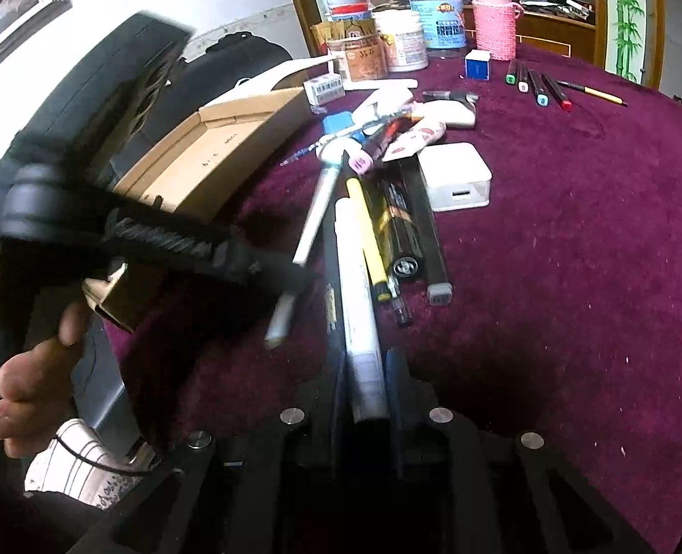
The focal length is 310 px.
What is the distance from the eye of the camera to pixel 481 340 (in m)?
0.133

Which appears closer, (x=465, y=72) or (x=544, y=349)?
(x=544, y=349)

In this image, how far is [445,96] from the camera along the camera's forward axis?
26.1cm

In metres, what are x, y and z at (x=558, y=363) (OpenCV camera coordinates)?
(0.103, 0.041, 0.114)

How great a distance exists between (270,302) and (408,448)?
12.8 centimetres

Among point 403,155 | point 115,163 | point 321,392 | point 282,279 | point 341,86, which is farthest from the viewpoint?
point 115,163

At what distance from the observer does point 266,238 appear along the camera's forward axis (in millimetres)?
218

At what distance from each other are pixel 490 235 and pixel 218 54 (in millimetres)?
1514

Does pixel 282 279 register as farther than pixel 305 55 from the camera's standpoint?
No

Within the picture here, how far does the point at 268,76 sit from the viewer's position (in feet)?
1.310

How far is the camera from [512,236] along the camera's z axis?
0.166 m

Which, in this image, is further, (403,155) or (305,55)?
(305,55)

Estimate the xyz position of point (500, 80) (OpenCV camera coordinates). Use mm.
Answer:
(230, -293, 335)

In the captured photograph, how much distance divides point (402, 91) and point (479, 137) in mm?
89

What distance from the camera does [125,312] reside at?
7.02 inches

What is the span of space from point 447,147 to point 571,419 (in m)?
0.192

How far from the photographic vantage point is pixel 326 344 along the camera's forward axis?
0.152 m

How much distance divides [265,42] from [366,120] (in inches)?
57.88

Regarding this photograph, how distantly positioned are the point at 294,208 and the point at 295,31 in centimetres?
184.2

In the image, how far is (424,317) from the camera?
0.491 ft

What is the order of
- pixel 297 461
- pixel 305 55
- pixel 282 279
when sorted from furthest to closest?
1. pixel 305 55
2. pixel 282 279
3. pixel 297 461

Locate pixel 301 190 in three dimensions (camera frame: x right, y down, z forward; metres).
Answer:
(-0.034, -0.072, 0.247)

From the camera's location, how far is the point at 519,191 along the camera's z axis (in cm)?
18.8
